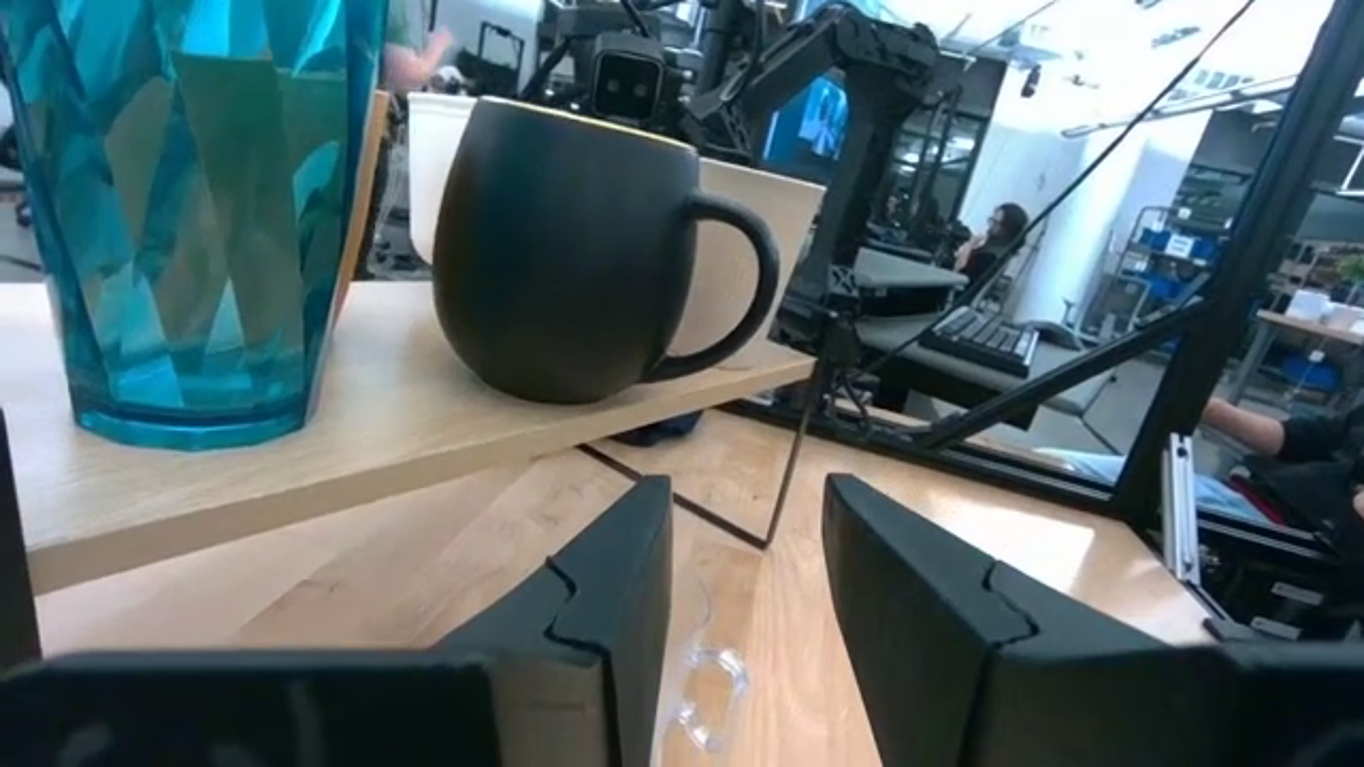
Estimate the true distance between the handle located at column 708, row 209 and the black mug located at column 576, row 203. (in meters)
Around 0.05m
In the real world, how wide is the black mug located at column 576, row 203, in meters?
Around 0.13m
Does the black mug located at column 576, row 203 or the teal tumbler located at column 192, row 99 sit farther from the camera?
The black mug
